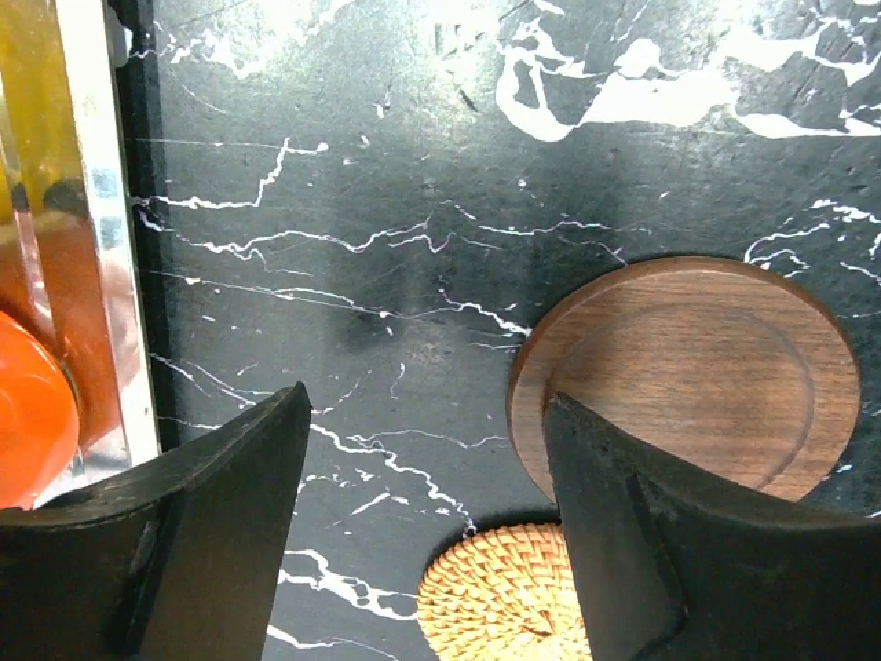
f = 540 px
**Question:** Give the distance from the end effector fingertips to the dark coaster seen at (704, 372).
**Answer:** 7 cm

